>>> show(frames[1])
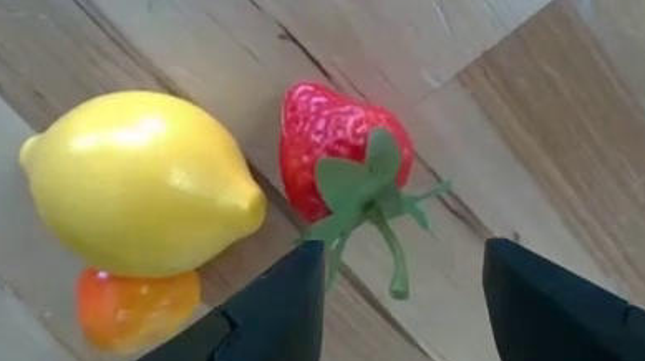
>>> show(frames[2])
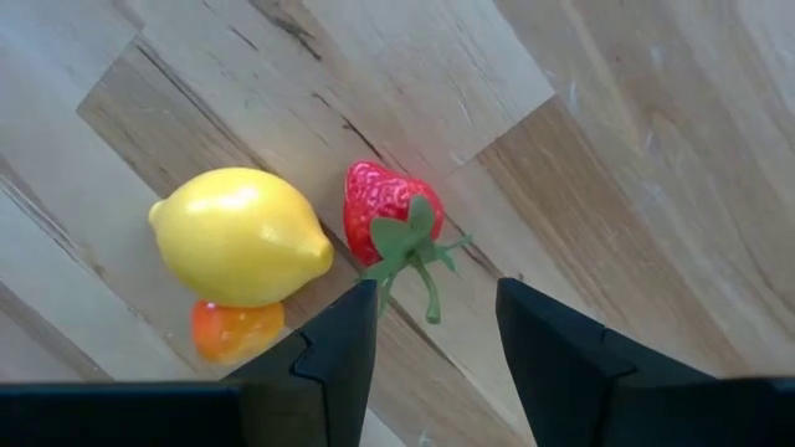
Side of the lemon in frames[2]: left.
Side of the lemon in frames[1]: left.
